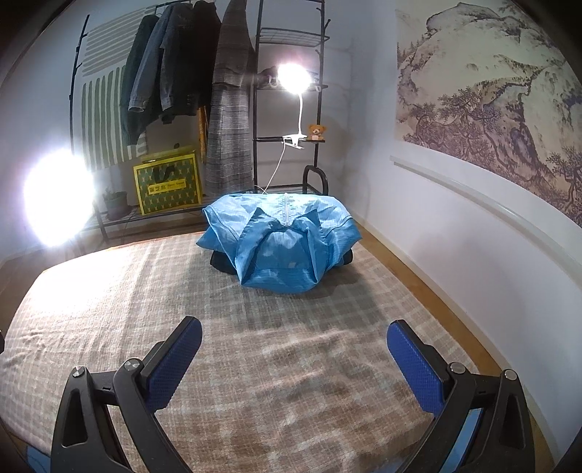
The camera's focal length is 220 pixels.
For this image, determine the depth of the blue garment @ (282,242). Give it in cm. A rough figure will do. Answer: ~44 cm.
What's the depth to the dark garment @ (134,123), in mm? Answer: ~642 mm.
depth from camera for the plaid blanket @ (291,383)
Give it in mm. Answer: ~282 mm.
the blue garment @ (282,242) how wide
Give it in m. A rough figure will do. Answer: ~0.32 m.
